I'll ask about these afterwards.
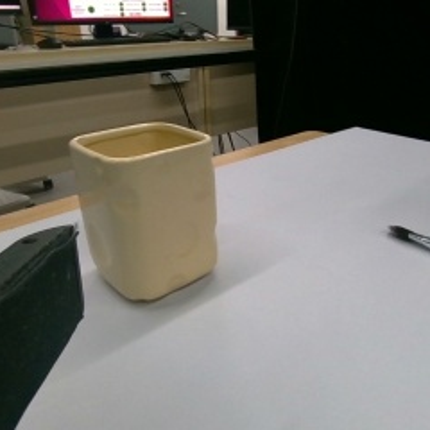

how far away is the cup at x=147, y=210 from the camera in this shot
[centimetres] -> 24.4cm
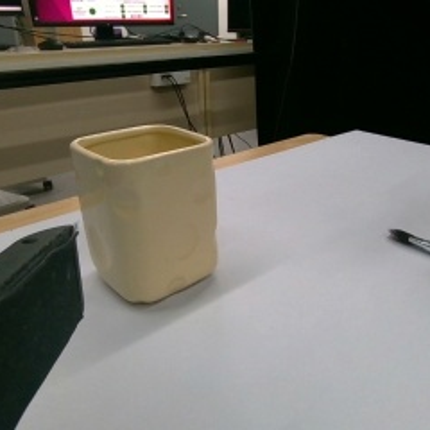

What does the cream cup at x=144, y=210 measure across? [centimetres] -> 9.9cm
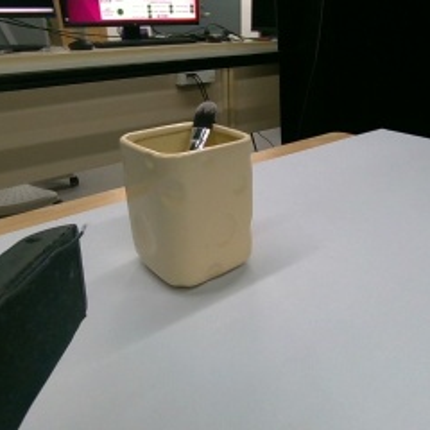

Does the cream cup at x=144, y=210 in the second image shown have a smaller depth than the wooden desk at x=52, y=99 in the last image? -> yep
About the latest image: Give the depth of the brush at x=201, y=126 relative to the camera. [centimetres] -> 32.2cm
